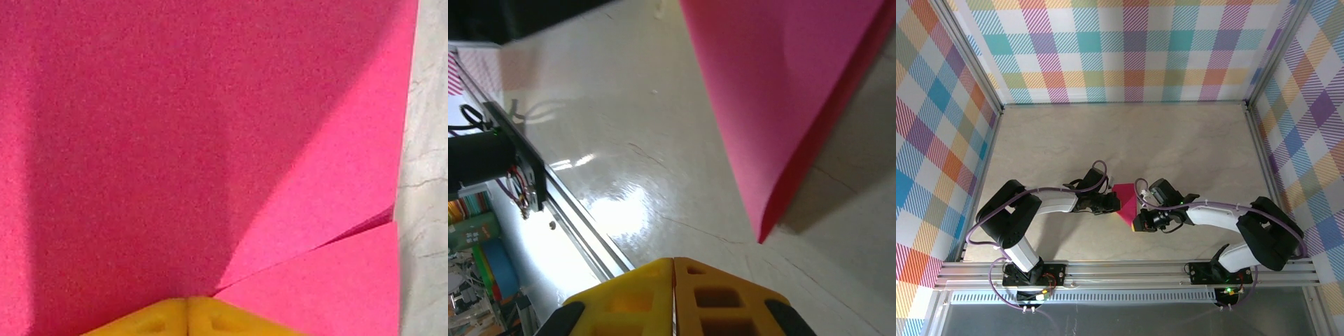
how far away is pixel (44, 127) from the camera in this shot 6.7 cm
Next, the distance between the paper at pixel (164, 53) and pixel (70, 105). 1.7 cm
How far into the scene is pixel (373, 321), counting from the camera? 13.9 cm
